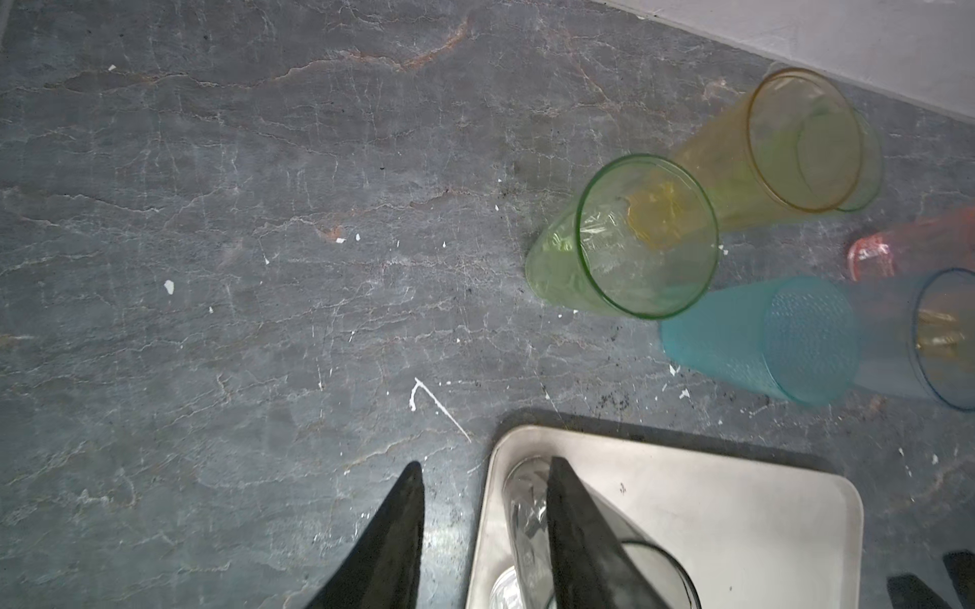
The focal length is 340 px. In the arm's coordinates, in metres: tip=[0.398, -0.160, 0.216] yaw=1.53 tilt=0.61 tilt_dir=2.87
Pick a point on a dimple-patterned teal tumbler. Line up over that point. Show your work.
Dimple-patterned teal tumbler: at (770, 335)
Going straight down, the gripper lands at: (444, 384)
Gap right in the image ≈ 0.200 m
Gap up in the image ≈ 0.038 m
Image right, in the arm's axes = (cos(yaw), sin(yaw)) = (cos(1.53), sin(1.53)) = (0.041, 0.999)
Image up, in the arm's axes = (-sin(yaw), cos(yaw)) = (-0.999, 0.041)
Move = gap right × image right + gap up × image up = 0.200 × (0.041, 0.999) + 0.038 × (-0.999, 0.041) = (-0.030, 0.201) m
Target = tip + move = (0.398, -0.160) + (-0.030, 0.201) = (0.368, 0.041) m
Length of the move = √((-0.030)² + 0.201²) = 0.203 m
Already lined up (within 0.02 m)? 0.203 ≥ 0.02, so no
